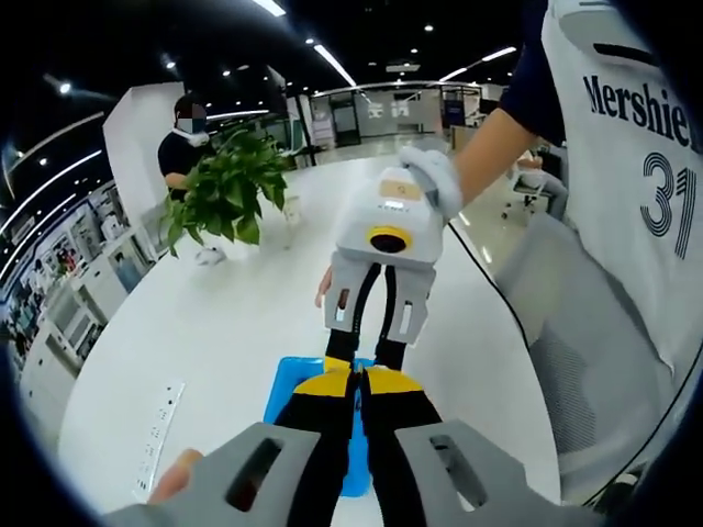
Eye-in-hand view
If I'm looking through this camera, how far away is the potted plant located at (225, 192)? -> 0.431 m
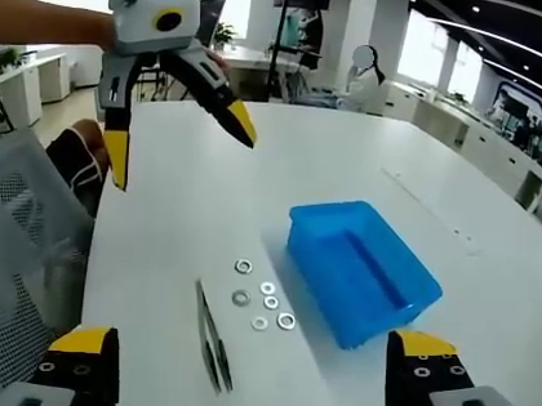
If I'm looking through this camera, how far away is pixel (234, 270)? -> 0.293 m
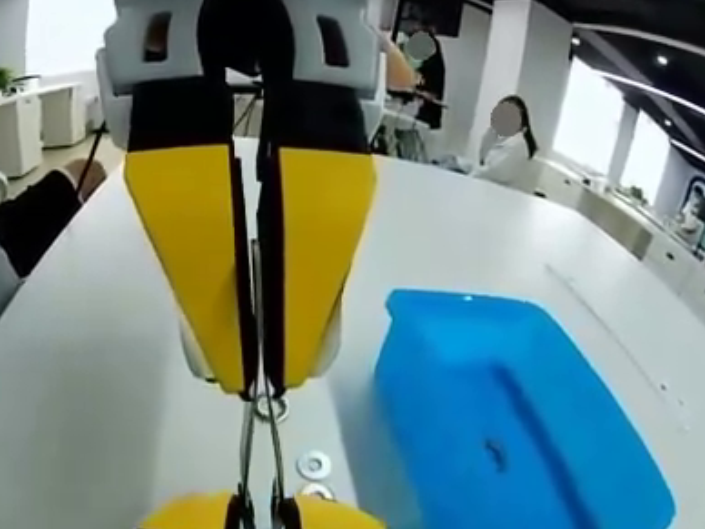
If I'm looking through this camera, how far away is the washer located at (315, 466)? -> 0.155 m
